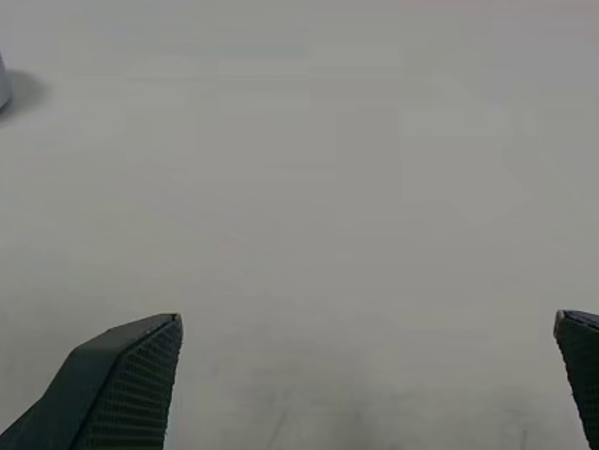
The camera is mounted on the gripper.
front-most of point <454, 427>, point <45, 406>: point <45, 406>
point <326, 380> ↔ point <358, 374> distance (mm): 10
more distant: point <358, 374> or point <118, 384>: point <358, 374>
